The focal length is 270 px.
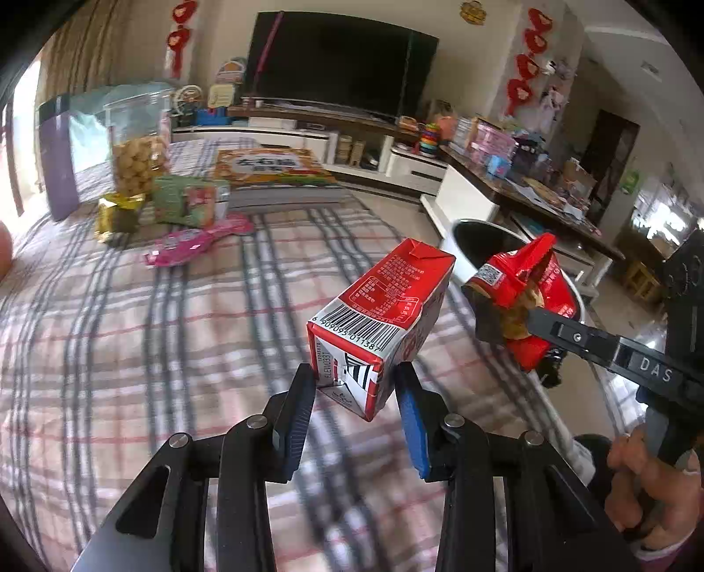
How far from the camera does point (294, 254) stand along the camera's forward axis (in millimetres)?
226

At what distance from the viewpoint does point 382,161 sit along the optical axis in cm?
163.5

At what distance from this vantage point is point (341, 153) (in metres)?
1.584

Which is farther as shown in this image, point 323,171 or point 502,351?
point 323,171

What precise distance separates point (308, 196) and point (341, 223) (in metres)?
0.058

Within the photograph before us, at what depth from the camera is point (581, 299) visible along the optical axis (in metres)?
0.259

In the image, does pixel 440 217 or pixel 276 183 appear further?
pixel 440 217

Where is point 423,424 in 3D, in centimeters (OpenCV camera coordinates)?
(2.1, 3.9, 7.7)

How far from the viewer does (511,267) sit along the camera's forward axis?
0.149 meters

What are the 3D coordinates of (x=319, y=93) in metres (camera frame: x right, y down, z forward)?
(-0.244, -1.357, 1.379)

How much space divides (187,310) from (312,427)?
11.8 cm

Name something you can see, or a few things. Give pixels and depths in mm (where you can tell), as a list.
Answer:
- purple flask (60, 163)
- pink wrapper (189, 242): 192 mm
- snack jar (137, 154)
- book (273, 170): 316 mm
- green carton (185, 200): 220 mm
- yellow wrapper (117, 216)

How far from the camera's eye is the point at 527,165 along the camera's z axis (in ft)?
4.021

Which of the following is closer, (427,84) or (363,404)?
(363,404)

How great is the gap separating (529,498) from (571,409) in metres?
1.144

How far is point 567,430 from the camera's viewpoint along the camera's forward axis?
152mm

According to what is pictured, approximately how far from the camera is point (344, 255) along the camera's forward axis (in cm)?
23.7

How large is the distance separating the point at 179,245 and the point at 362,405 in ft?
0.623
